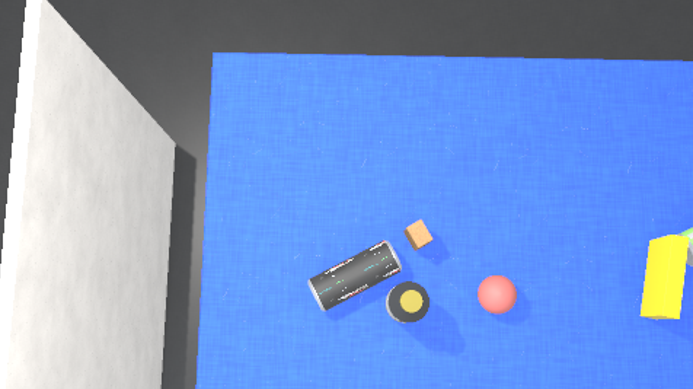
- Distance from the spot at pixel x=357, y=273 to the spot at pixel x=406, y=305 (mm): 107
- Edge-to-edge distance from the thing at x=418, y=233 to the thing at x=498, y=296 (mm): 95
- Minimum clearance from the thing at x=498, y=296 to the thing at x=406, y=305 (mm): 78
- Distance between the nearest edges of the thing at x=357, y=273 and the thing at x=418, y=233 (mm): 30
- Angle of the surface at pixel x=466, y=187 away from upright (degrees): 90
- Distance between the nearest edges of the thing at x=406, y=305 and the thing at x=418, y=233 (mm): 51
